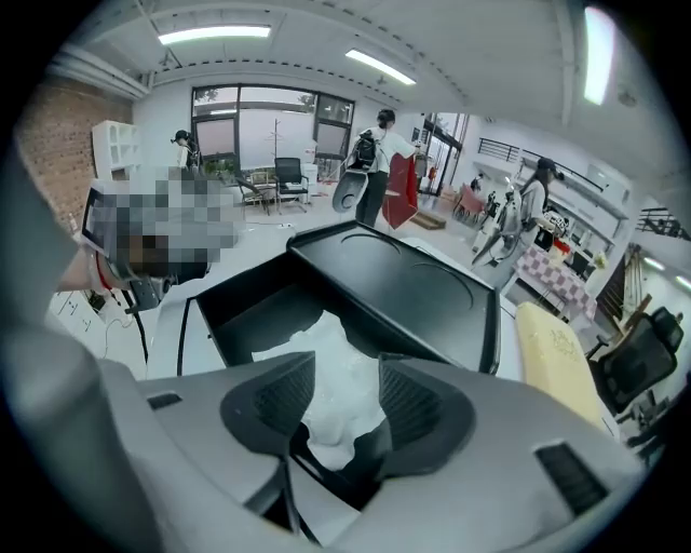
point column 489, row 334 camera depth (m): 0.11
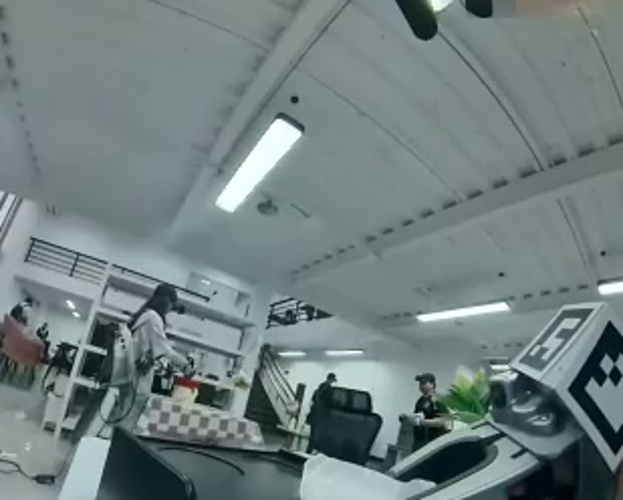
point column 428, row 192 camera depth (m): 2.87
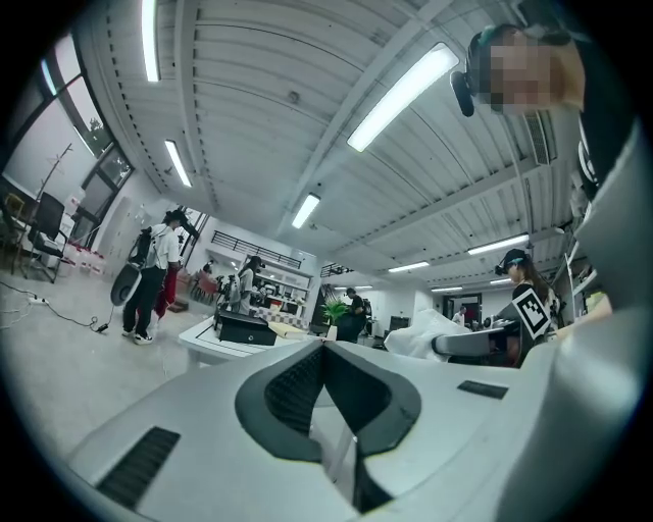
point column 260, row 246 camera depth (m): 5.73
